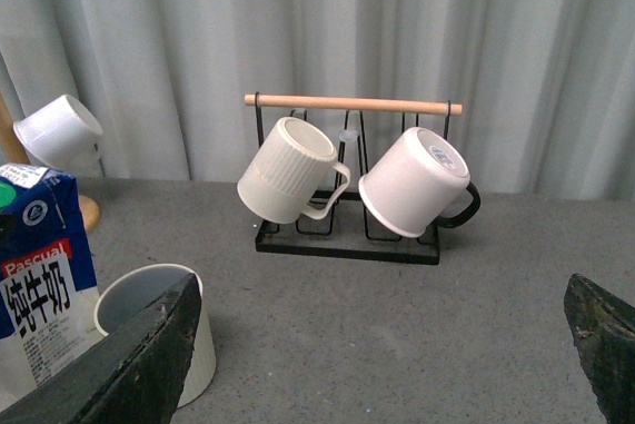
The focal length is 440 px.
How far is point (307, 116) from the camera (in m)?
0.555
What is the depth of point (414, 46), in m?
0.607
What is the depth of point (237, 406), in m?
0.374
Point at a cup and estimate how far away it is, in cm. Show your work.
Position in the image: (296, 157)
Edge pixels: (268, 220), (324, 135)
Span in the image = sqrt((324 - 268)**2 + (220 - 135)**2) = 102 px
Real span ~ 11.5 cm
Depth = focal length * real span / span in the image = 440 * 11.5 / 102 = 49.6 cm
